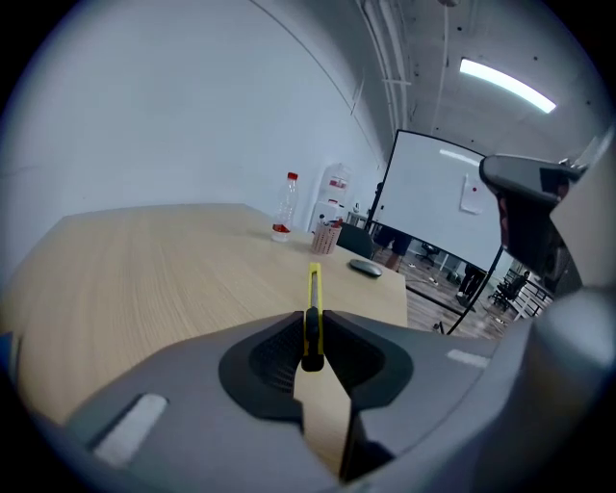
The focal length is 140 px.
<question>Which is closer to the camera if you compare the surface at [412, 278] and the surface at [384, 312]?
A. the surface at [384, 312]
B. the surface at [412, 278]</question>
<answer>A.</answer>
<question>If you measured straight from the surface at [255, 282] to the surface at [203, 148] with a ruler, what would you get?
A. 115.6 cm
B. 74.2 cm</question>
<answer>B.</answer>
<question>Check which of the surface at [255, 282] and the surface at [420, 126] is farther from the camera.
A. the surface at [255, 282]
B. the surface at [420, 126]</question>
<answer>B.</answer>
<question>Check whether the surface at [372, 279] lies at a greater depth than the surface at [363, 307].
A. Yes
B. No</question>
<answer>A.</answer>
<question>I'm checking: the surface at [203, 148] further than 100 cm from the camera?
A. Yes
B. No</question>
<answer>B.</answer>
